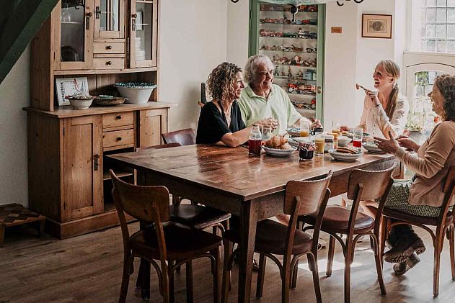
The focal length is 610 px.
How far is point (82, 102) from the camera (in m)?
4.96
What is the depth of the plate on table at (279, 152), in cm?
407.8
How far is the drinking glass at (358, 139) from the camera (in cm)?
425.0
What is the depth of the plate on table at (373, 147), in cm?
434.0
